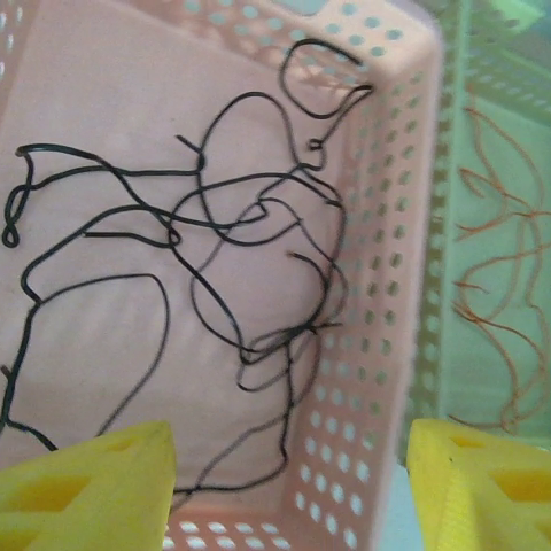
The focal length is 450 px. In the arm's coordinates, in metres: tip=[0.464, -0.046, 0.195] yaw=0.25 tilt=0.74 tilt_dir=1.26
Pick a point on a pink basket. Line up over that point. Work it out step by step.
Pink basket: at (375, 344)
Going straight down, the gripper lands at: (159, 386)
Offset right in the picture ≈ 0.096 m
Offset up in the picture ≈ 0.020 m
Picture right, in the arm's axes = (cos(yaw), sin(yaw)) = (cos(0.25), sin(0.25)) = (0.969, 0.247)
Picture up, in the arm's axes = (-sin(yaw), cos(yaw)) = (-0.247, 0.969)
Move = offset right * picture right + offset up * picture up = 0.096 * (0.969, 0.247) + 0.020 * (-0.247, 0.969) = (0.088, 0.043) m
New position = tip + move = (0.464, -0.046) + (0.088, 0.043) = (0.552, -0.003) m
Distance to move = sqrt(0.088^2 + 0.043^2) = 0.098 m
Already lined up (within 0.02 m)? 0.098 >= 0.02, so no
